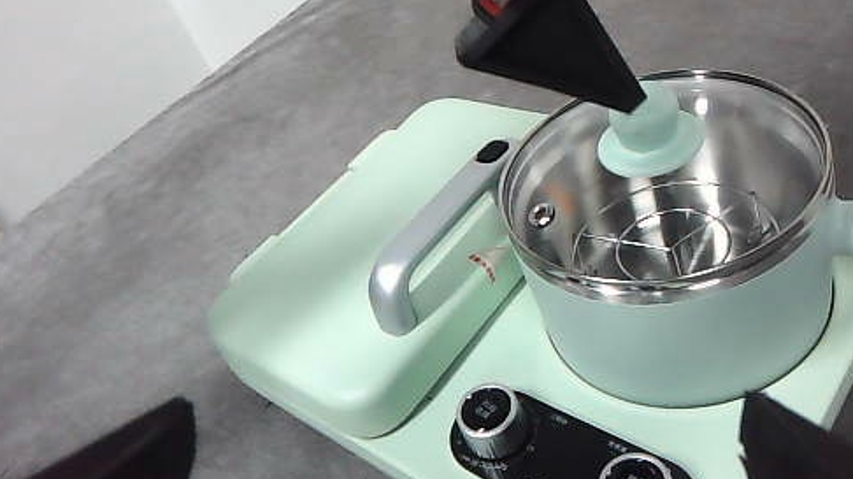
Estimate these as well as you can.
Question: how much to nudge the hand left or right for the steel pot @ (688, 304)
Options: left: 9 centimetres | right: 9 centimetres
Answer: right: 9 centimetres

Question: tool tip to the curved chrome handle @ (388, 286), distance please
Options: 67 centimetres | 14 centimetres | 31 centimetres | 146 centimetres
Answer: 31 centimetres

Question: The steel pot: still ahead of the fingertips after they advance 9.6 centimetres in the direction they face?
Options: Yes | No
Answer: Yes

